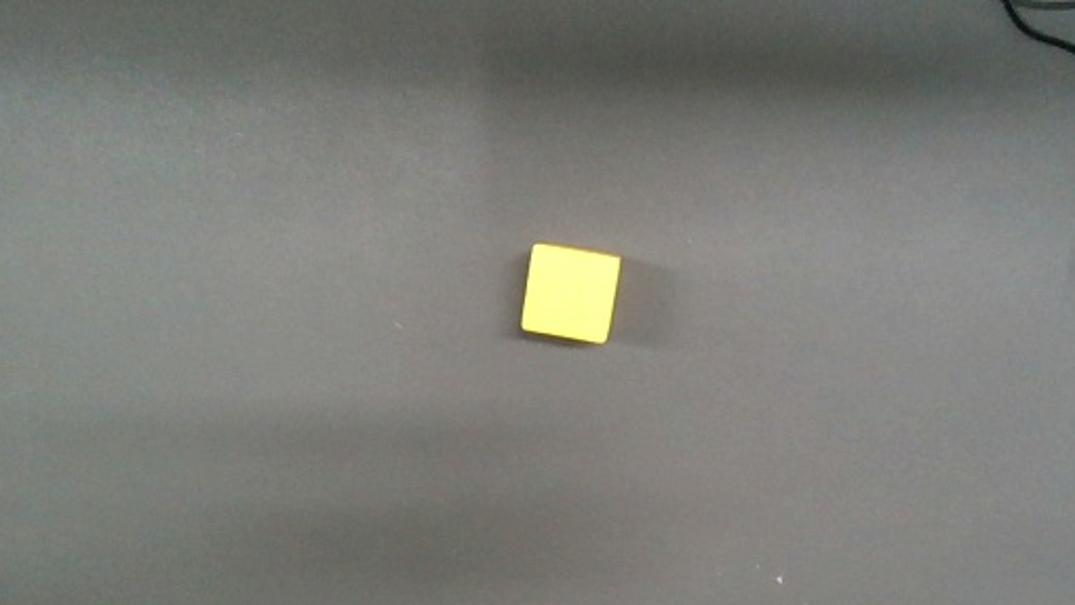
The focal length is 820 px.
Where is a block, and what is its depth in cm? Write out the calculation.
Location: (574, 283)
Endpoints: (527, 286), (615, 300)
Span in the image = √((615 − 527)² + (300 − 286)²) = 89 px
Actual span ≈ 5.0 cm
Distance = focal length × actual span ÷ span in the image = 820 × 5.0 ÷ 89 = 46.1 cm
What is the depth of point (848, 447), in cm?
52.6
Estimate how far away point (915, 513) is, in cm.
53.2
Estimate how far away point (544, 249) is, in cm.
46.3
